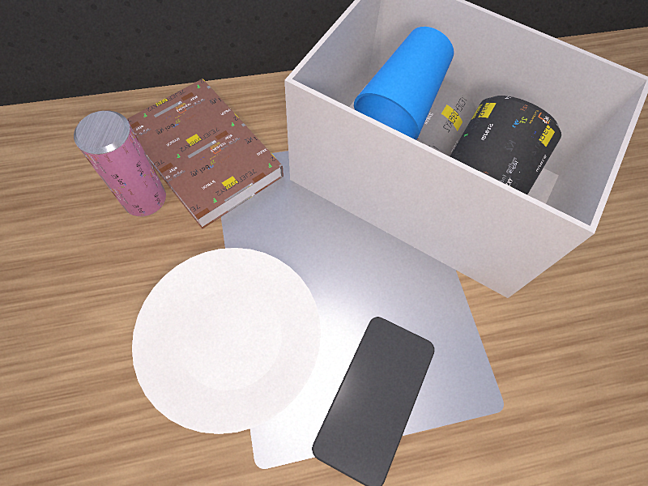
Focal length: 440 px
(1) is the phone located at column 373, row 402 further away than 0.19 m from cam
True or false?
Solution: True.
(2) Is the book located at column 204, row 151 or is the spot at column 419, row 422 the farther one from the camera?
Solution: The book located at column 204, row 151 is more distant.
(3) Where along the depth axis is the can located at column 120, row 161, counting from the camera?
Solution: About 0.443 m from the camera.
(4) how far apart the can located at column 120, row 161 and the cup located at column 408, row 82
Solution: They're about 0.293 m apart.
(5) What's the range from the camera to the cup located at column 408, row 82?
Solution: Estimated at 0.422 m.
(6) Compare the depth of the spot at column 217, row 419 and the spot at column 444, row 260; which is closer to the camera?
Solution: The spot at column 217, row 419 is in front.
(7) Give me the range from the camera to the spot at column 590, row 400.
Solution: Close to 0.471 m.
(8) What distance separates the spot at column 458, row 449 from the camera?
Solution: It's roughly 0.446 m from the lens.
